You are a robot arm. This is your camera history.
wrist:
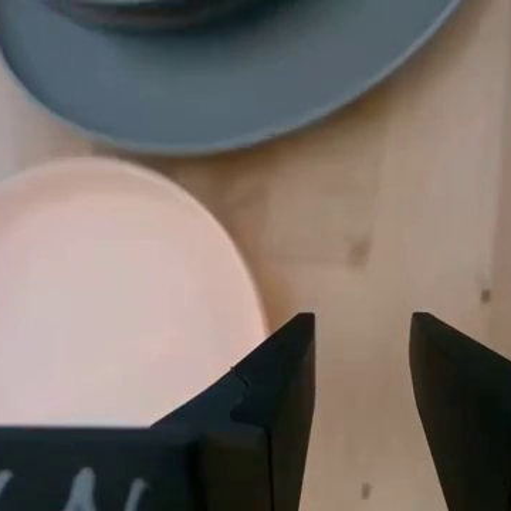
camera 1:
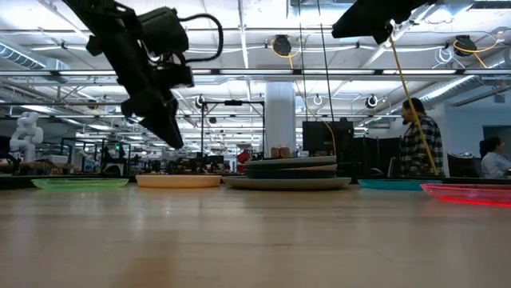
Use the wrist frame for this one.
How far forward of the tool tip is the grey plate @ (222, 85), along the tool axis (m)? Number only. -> 0.121
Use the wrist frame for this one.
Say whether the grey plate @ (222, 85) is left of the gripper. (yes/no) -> Yes.
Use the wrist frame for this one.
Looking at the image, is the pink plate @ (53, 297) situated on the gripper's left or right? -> left
